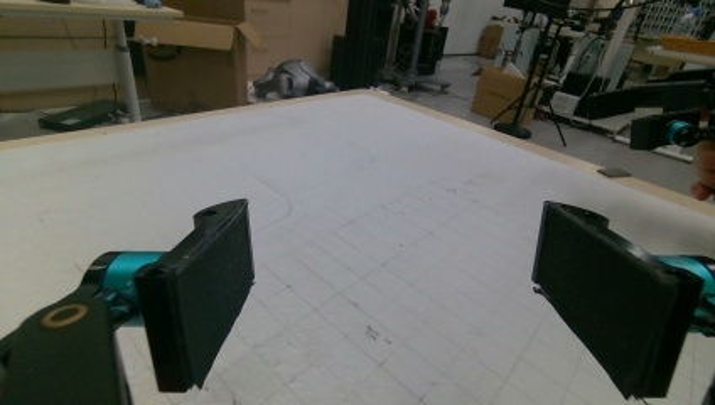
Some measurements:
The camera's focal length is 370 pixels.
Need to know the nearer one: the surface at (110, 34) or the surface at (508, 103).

the surface at (110, 34)

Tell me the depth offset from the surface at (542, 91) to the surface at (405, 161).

approximately -2.48 m

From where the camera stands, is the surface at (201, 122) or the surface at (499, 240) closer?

the surface at (499, 240)

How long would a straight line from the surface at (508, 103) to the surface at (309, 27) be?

approximately 1.63 m

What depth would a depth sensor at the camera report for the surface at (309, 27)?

approximately 2.86 m

